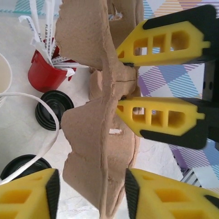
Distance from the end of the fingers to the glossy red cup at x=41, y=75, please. 38.0 cm.
